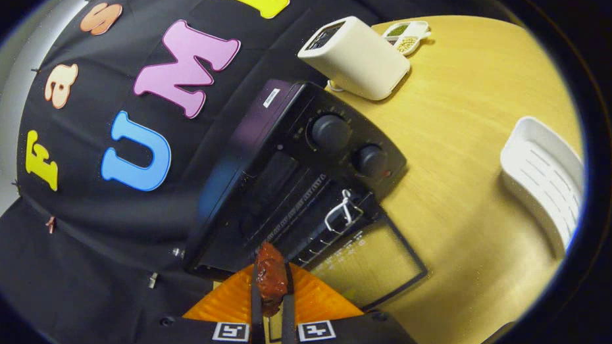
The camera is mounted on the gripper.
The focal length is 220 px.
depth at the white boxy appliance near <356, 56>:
0.300 m
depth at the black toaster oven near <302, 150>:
0.213 m
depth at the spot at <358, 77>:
0.333 m
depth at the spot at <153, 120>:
0.620 m
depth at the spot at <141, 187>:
0.697 m
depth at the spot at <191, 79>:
0.613 m
